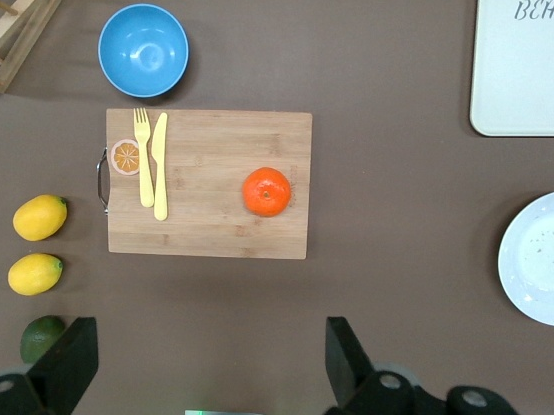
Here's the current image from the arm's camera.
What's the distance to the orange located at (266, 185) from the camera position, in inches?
22.3 in
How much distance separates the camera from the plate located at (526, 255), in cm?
62.8 cm
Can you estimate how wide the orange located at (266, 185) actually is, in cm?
7.1 cm
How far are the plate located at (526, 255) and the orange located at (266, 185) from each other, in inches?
17.7 in
